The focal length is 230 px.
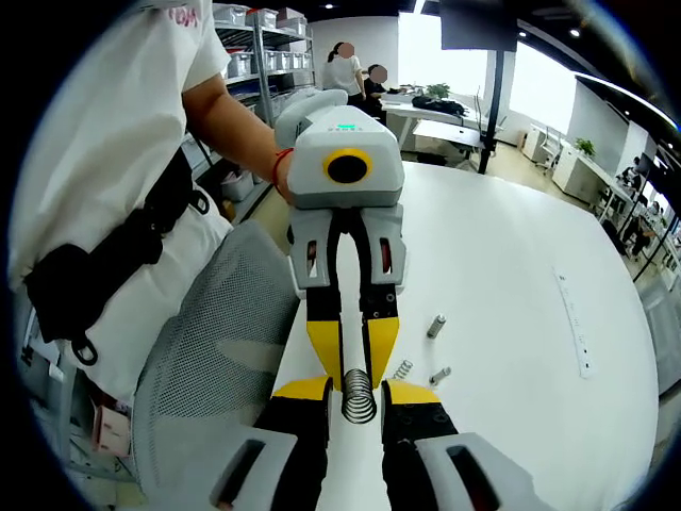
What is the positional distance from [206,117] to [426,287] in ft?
1.48

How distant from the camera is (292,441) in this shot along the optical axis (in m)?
0.05

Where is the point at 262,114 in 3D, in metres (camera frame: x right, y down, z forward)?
(-0.830, -1.487, 1.629)

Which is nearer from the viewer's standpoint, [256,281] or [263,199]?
[256,281]

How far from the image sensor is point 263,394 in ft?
1.02

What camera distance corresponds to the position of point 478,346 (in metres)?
0.31

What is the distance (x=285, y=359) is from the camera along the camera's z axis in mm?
318

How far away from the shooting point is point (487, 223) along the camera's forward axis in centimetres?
50.7

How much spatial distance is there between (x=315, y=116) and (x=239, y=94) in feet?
7.40

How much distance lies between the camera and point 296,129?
0.394ft

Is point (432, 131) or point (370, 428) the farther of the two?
point (432, 131)

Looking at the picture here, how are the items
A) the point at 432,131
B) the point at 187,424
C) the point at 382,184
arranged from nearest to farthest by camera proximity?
the point at 382,184 < the point at 187,424 < the point at 432,131

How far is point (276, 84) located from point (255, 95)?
70.2cm

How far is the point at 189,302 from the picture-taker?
24.5cm

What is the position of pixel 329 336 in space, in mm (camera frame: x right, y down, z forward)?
(-13, 40, 135)

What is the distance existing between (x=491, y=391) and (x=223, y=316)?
0.42m

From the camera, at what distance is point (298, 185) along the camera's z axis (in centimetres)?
13.4

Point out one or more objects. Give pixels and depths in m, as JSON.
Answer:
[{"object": "loose spring", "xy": [401, 368], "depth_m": 0.302}]
